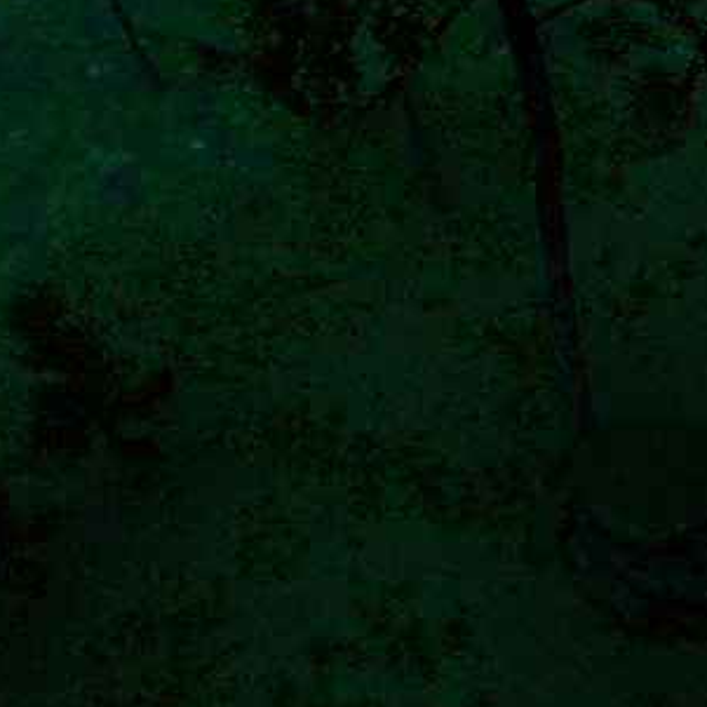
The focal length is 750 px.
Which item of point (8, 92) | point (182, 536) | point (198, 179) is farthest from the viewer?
point (8, 92)

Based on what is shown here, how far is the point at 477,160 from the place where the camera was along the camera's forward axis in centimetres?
3318

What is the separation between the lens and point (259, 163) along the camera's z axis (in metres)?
37.9

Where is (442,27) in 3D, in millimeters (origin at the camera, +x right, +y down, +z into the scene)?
(1577, -5786, 12821)

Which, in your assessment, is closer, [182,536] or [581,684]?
[581,684]

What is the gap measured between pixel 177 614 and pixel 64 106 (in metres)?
33.7

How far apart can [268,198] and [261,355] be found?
9610mm

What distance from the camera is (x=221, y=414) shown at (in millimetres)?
29285

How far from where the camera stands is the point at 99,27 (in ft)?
160

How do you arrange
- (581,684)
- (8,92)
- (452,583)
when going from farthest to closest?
(8,92) → (452,583) → (581,684)

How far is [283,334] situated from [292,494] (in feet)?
25.8

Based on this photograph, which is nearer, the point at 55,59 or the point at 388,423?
the point at 388,423

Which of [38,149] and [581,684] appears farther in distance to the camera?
[38,149]

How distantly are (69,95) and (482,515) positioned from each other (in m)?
37.1

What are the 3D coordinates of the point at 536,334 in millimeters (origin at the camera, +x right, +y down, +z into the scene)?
(6036, -793, 26198)

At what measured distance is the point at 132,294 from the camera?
34721mm

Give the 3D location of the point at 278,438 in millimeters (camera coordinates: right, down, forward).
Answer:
(-2774, 2881, 27454)

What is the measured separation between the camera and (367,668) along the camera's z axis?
67.1 feet

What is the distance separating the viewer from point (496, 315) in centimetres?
2742

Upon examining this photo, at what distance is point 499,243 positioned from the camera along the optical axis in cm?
2976

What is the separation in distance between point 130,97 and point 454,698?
37067 millimetres

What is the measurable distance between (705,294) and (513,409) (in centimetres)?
730

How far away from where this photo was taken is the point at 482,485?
2341 cm
